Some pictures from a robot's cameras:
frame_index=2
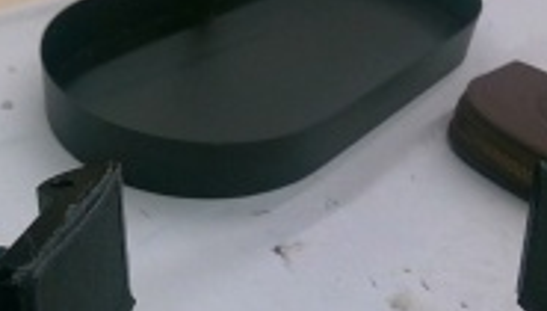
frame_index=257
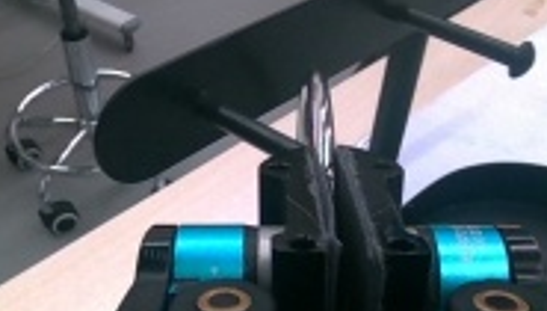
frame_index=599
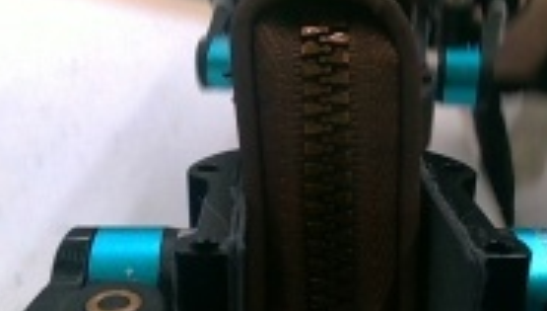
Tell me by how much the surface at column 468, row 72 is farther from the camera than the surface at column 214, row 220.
Approximately 9.5 cm.

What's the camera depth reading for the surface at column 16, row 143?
Approximately 30.9 cm.

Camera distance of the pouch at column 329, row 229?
Approximately 9.5 cm.

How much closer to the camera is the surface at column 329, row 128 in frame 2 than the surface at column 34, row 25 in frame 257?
146.8 cm.

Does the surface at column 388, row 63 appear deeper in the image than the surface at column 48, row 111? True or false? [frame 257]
False.

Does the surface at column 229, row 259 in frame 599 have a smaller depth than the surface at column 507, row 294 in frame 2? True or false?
True.

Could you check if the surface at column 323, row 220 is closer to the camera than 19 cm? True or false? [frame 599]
True.

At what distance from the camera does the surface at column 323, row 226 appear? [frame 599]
Approximately 9.5 cm.

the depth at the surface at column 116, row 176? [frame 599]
Approximately 29.9 cm.

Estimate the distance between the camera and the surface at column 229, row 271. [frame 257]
Approximately 8.6 cm.

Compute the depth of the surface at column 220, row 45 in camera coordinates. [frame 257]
Approximately 13.7 cm.

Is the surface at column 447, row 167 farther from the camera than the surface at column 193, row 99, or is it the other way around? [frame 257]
The surface at column 447, row 167.

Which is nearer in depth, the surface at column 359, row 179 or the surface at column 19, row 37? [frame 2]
The surface at column 359, row 179.

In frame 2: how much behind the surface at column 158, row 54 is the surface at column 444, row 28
Approximately 7.0 cm.

